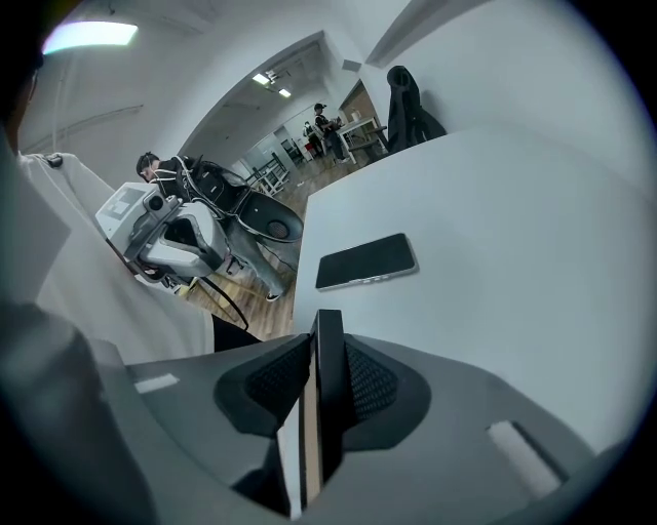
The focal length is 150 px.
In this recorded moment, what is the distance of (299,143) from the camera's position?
17.259 ft

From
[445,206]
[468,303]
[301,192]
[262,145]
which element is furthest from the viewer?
[262,145]

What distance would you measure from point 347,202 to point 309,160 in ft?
21.832

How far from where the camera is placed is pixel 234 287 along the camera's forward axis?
1.584 metres

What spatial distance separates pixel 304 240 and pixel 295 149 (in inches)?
260.90

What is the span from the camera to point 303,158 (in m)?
5.626

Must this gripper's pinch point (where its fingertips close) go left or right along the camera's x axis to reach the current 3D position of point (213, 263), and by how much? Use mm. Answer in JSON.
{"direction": "left", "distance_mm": 101}

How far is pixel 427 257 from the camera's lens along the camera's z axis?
20.2cm

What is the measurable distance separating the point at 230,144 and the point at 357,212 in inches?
265.51

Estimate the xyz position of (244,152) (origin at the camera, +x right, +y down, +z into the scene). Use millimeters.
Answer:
(-3108, -4015, 4770)

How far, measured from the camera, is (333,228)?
0.374 m

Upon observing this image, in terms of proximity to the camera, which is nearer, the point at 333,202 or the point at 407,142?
the point at 333,202

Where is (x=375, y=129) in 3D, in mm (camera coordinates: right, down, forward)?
(476, -1270, 1229)

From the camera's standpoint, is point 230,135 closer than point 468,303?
No

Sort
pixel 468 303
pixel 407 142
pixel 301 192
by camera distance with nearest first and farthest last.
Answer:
pixel 468 303 → pixel 407 142 → pixel 301 192

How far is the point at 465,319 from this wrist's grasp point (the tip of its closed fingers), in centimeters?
16.3

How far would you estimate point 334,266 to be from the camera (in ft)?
0.912

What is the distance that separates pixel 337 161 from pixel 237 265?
363.7 centimetres

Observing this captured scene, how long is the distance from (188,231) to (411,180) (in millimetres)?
456

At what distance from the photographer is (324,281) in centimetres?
26.5

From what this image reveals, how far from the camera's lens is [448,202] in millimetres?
240

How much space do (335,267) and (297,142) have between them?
270.46 inches

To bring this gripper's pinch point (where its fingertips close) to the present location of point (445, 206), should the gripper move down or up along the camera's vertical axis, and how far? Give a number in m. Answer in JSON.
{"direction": "up", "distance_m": 0.149}

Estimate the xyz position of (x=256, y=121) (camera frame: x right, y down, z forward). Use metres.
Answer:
(-2.618, -5.064, 4.296)

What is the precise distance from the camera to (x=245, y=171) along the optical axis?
16.271 feet

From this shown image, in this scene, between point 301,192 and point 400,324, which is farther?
point 301,192

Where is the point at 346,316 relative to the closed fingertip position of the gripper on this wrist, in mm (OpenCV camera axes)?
(35, 30, 105)
